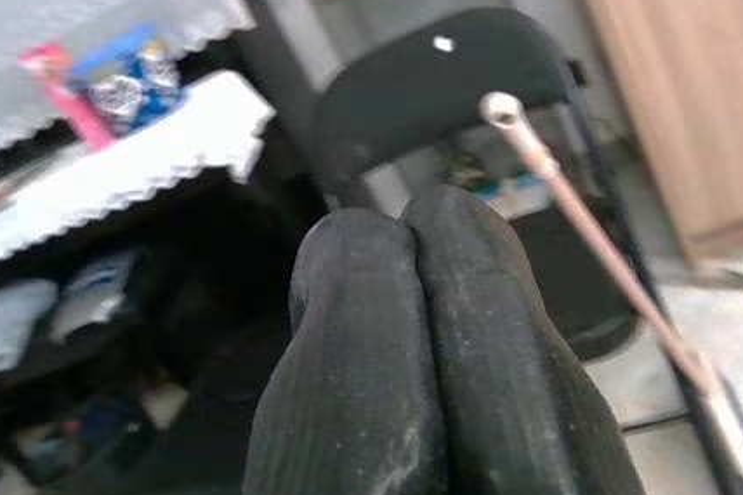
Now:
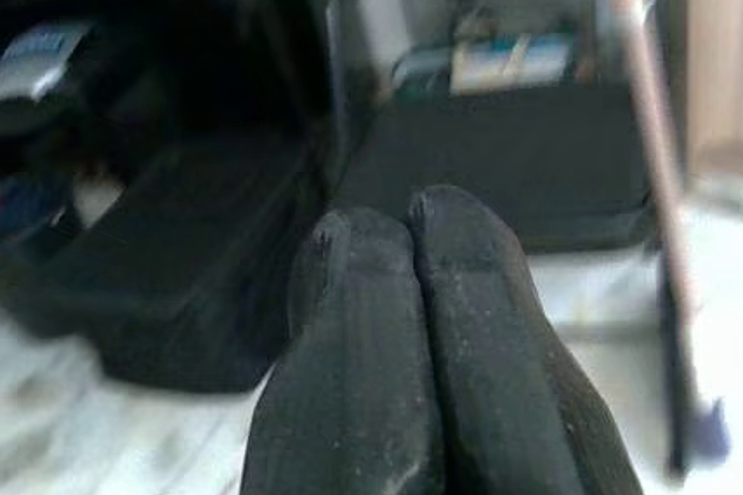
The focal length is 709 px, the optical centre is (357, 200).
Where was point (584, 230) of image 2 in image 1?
[576, 338]
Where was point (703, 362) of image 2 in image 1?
[732, 435]
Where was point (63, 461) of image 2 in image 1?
out of view
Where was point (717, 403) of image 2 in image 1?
out of view
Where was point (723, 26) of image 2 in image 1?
[671, 134]
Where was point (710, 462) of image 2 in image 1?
out of view
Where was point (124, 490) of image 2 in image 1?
out of view
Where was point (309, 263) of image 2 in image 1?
on the gripper
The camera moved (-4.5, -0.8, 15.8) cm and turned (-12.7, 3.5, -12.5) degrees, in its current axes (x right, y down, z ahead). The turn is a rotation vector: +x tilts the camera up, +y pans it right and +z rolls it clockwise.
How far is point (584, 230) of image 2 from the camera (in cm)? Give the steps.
Match in image 1: (576, 338)
Lens distortion: small
Without the rotation = (576, 338) rotated by (12.7, -3.5, 12.5) degrees = (508, 217)
Parallax in x = 508 − 584 = -76 px
Pixels from centre = 508 − 357 = 151 px
Depth = (focal length × move right − pixels from centre × move ahead) ÷ parallax = (709 × (-4.5) − 151 × 15.8) ÷ (-76) = (-3190.5 − 2385.8) ÷ (-76) = -5576.3 ÷ (-76) = 73.4 cm
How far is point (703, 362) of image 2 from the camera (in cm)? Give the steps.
Match in image 1: (732, 435)
Lens distortion: small
Without the rotation = (732, 435) rotated by (12.7, -3.5, 12.5) degrees = (622, 331)
Parallax in x = 622 − 703 = -81 px
Pixels from centre = 622 − 357 = 265 px
Depth = (focal length × move right − pixels from centre × move ahead) ÷ parallax = (709 × (-4.5) − 265 × 15.8) ÷ (-81) = (-3190.5 − 4187) ÷ (-81) = -7377.5 ÷ (-81) = 91.1 cm
